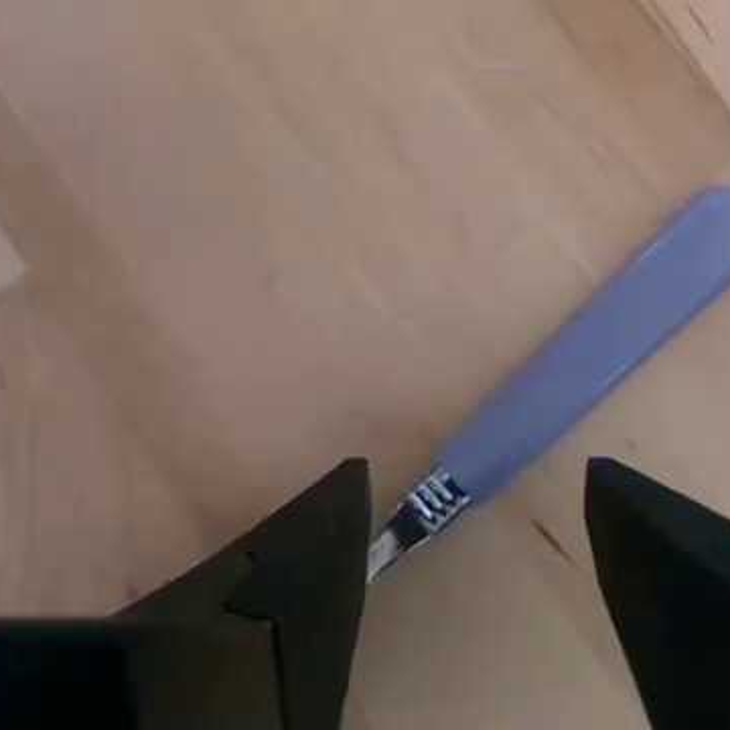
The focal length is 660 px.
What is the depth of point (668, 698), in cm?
7.9
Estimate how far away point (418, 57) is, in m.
0.140
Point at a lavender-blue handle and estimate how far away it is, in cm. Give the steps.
Position in the image: (706, 246)
Edges: (579, 315), (631, 368)
Span in pixels = √((631 - 579)² + (368 - 315)²) = 74 px
Real span ≈ 1.5 cm
Depth = focal length × real span / span in pixels = 660 × 1.5 / 74 = 13.4 cm
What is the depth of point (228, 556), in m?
0.069
